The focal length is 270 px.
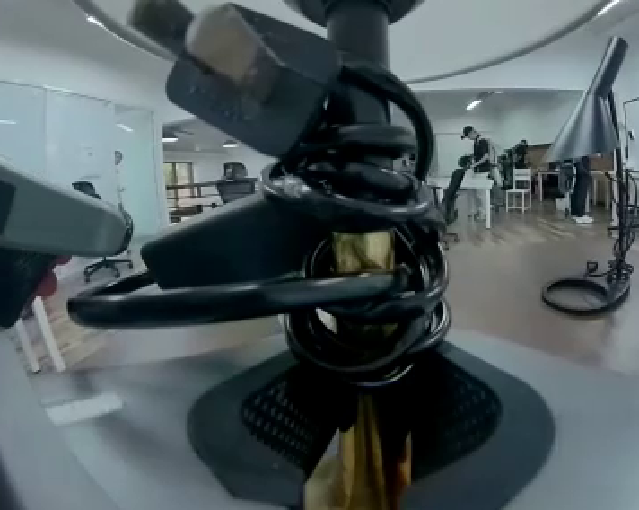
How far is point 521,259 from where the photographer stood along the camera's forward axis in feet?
1.932

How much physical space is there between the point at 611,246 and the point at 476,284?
1.575 ft

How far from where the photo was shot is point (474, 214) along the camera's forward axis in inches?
138.53

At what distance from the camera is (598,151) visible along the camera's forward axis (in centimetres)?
26.4

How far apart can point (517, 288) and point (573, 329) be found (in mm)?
172

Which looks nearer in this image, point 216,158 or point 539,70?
point 539,70

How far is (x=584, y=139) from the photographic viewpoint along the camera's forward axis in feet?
0.927

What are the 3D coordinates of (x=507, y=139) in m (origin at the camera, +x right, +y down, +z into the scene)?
(3.132, -1.878, 3.554)

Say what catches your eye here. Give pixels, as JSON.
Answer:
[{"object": "gold stem", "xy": [349, 509]}]

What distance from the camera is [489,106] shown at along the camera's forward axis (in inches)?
137.44

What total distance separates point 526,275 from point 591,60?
4.559 metres

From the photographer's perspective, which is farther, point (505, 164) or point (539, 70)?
point (505, 164)

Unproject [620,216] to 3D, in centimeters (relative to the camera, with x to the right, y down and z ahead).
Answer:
(54.4, -3.9, 30.8)

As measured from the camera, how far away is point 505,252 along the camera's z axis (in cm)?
65.2

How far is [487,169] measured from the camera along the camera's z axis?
3211 mm

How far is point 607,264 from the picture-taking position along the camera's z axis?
0.425 metres

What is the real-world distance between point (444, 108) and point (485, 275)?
434.2 centimetres

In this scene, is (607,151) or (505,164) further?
(505,164)
